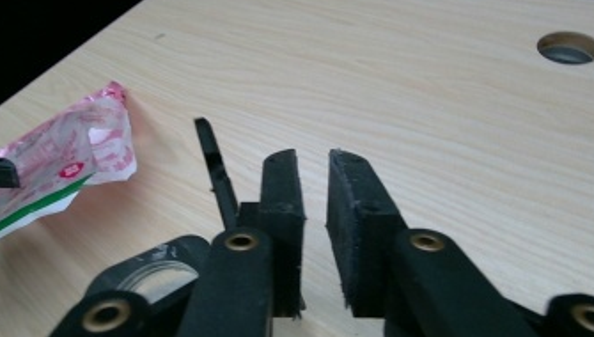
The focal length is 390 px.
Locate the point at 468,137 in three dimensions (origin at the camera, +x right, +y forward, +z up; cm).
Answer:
(13.8, 31.5, 2.5)

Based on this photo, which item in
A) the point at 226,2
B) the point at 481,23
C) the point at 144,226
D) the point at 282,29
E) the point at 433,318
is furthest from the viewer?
the point at 226,2

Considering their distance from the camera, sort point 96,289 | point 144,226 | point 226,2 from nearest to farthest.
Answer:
point 96,289
point 144,226
point 226,2

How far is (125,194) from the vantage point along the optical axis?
1.126 feet

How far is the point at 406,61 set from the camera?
1.255 feet

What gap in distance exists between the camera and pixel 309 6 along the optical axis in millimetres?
475

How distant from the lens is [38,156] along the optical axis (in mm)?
331

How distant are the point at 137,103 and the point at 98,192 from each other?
117 millimetres

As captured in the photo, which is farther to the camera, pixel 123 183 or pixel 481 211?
pixel 123 183

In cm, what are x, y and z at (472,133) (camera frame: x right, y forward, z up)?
(14.1, 31.6, 2.8)

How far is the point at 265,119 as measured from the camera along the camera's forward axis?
1.206ft

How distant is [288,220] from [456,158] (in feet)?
0.86

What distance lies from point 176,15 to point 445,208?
0.44 meters

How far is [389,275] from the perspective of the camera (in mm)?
79

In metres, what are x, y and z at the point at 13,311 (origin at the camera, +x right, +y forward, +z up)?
(-0.221, 0.292, -0.112)

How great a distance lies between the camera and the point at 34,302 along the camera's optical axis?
0.29 meters

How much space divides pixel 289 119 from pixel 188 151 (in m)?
0.10

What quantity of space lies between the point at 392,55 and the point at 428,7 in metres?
0.09

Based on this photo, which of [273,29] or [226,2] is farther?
[226,2]

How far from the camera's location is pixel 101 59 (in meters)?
0.49

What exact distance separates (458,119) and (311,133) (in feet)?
0.41

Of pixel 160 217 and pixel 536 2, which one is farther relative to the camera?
pixel 536 2

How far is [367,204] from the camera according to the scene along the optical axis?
0.08m
